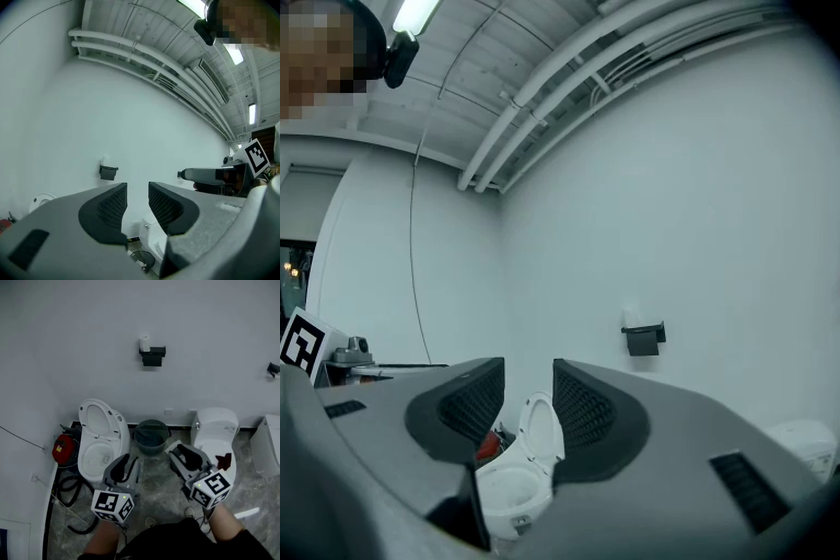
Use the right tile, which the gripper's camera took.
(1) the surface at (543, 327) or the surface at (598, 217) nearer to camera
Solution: The surface at (598, 217).
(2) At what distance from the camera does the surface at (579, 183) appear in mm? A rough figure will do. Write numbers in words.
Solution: One thousand seventy-nine millimetres.
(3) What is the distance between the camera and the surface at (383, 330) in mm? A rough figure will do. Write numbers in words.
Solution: Six hundred ninety-one millimetres.
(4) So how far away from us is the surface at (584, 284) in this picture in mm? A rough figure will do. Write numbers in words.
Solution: One thousand nineteen millimetres.
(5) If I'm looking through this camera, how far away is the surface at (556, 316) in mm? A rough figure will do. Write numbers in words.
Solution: One thousand one hundred thirty-one millimetres.
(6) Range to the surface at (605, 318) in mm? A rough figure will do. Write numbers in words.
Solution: Nine hundred sixteen millimetres.
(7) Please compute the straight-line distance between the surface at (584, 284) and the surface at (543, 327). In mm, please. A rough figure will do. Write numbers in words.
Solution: Four hundred fifty-seven millimetres.
